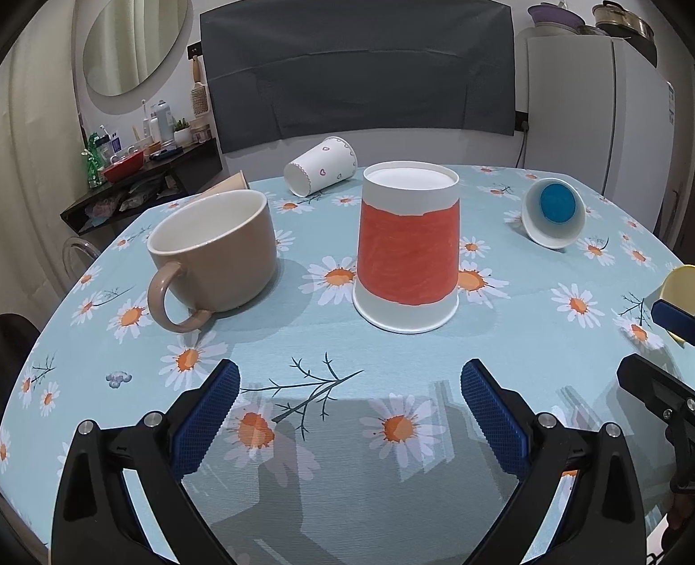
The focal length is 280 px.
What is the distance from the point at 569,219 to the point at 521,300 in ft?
0.607

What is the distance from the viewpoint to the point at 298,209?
1.116 feet

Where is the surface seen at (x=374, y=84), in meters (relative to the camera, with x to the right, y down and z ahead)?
(0.091, -0.680, 0.767)

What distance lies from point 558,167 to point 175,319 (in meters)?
1.139

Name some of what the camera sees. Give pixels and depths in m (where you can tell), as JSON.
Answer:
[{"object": "tan mug", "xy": [214, 252], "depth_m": 0.152}, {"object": "fridge", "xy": [619, 118]}, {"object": "orange paper cup", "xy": [407, 248], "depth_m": 0.140}]

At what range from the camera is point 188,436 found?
0.207 feet

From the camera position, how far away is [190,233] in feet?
0.687

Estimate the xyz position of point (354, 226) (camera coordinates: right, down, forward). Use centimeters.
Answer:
(0.8, -6.0, 29.0)

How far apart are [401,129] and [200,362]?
3.217ft

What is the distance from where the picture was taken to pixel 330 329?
179mm

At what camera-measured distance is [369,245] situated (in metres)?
0.153

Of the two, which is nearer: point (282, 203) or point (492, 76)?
point (282, 203)

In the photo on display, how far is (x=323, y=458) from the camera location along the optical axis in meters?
0.112

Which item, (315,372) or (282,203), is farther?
(282,203)

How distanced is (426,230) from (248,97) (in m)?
0.972

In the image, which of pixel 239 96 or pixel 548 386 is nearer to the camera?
pixel 548 386

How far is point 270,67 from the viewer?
0.706m

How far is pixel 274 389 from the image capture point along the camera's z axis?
0.475 ft
